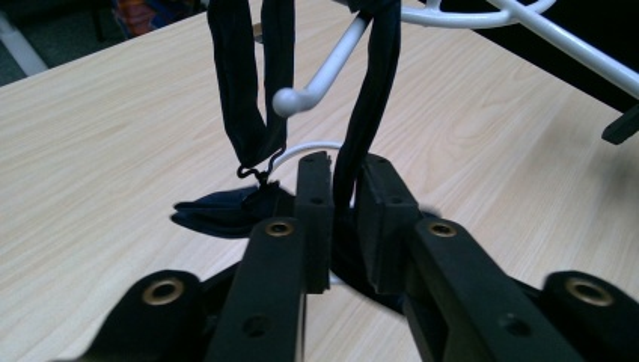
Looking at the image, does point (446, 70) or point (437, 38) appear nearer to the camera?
point (446, 70)

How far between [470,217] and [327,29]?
29.9 cm

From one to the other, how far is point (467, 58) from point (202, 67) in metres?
0.340

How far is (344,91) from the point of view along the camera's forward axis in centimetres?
36.8

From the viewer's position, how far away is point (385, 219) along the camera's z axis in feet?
0.268

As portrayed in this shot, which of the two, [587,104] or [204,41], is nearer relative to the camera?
[204,41]

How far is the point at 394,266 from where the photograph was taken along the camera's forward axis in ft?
0.278

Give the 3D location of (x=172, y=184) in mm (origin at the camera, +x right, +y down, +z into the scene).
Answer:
(-125, 3, 278)

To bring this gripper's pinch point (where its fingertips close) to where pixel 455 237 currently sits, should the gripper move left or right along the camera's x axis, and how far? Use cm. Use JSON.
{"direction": "right", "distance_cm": 2.0}

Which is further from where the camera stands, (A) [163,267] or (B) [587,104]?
(B) [587,104]

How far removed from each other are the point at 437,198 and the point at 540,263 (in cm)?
10.0

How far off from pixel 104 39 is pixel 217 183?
4.741ft

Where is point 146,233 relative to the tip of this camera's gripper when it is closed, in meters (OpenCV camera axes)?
(-0.144, 0.038, 0.141)

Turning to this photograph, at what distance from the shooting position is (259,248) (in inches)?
2.75

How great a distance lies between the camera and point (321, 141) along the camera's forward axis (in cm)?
31.9

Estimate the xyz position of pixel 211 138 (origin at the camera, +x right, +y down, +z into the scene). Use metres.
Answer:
(-0.102, -0.041, 0.310)

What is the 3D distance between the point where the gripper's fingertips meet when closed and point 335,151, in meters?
0.208

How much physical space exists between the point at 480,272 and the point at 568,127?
42.7 centimetres

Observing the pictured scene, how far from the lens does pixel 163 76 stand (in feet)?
1.144

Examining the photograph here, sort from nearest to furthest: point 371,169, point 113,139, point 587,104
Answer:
point 371,169 → point 113,139 → point 587,104

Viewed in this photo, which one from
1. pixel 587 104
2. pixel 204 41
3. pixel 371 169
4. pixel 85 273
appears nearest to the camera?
pixel 371 169

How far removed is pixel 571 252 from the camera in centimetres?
29.0

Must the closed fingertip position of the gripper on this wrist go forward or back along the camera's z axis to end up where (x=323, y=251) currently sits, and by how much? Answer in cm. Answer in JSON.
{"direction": "back", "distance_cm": 2.9}

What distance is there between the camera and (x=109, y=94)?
326 millimetres

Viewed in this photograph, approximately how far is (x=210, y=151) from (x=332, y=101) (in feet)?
0.460

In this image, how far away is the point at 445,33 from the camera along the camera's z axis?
0.462 meters

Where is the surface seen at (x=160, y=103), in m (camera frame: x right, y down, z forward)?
(-0.160, -0.078, 0.327)
